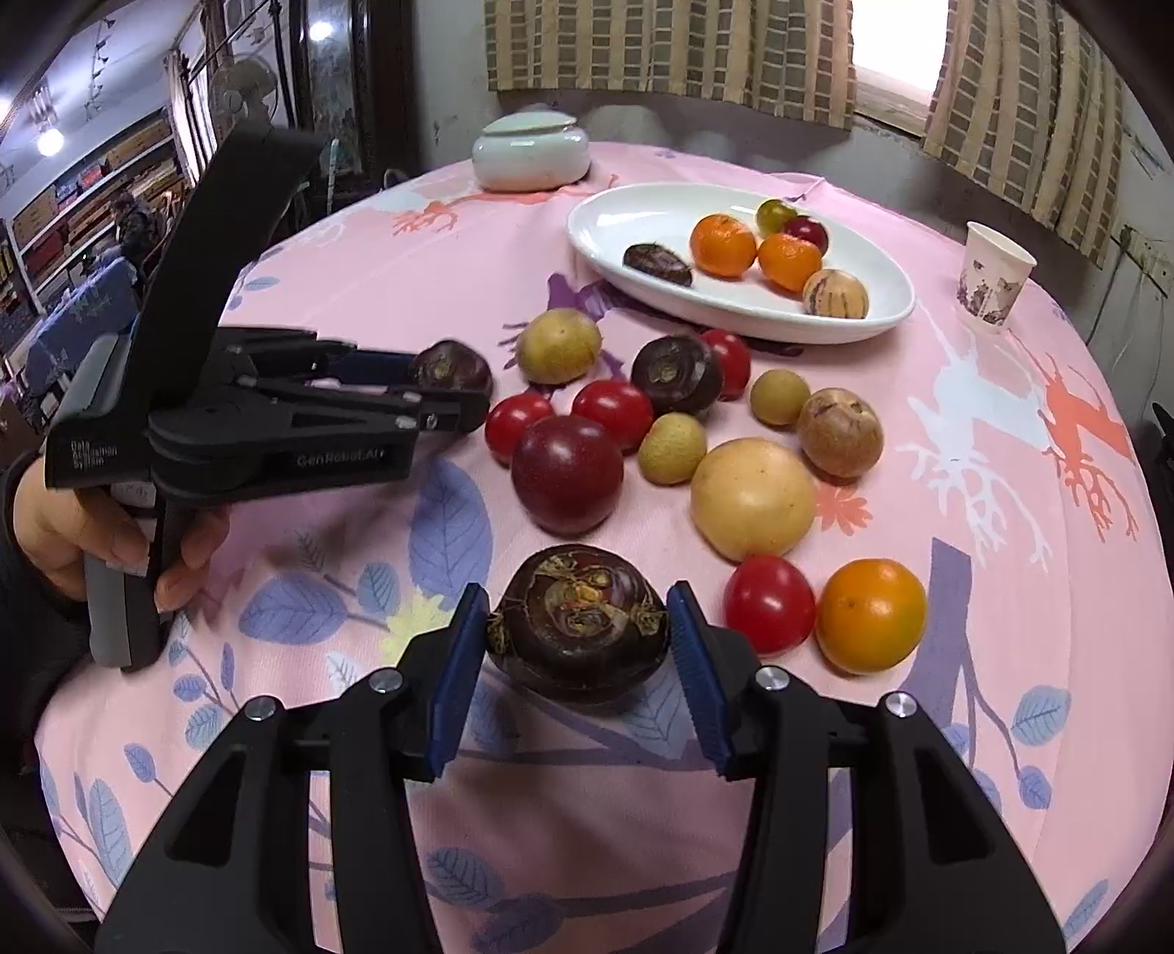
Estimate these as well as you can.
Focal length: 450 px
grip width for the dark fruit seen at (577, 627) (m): 0.045
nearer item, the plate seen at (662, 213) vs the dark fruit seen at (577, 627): dark fruit
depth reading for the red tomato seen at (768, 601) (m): 0.120
